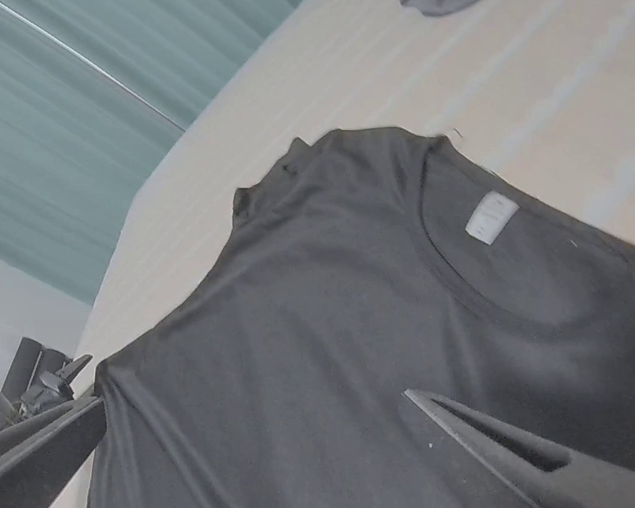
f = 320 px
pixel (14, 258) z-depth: 164.8 centimeters.
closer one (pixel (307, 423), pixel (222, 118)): Pixel (307, 423).
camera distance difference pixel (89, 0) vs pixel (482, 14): 64.2 centimeters.
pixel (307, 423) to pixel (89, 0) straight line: 169.6 centimeters.
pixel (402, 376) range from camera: 18.9 centimeters.
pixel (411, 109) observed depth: 30.3 centimeters.
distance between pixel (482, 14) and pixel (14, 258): 268.0 centimeters.
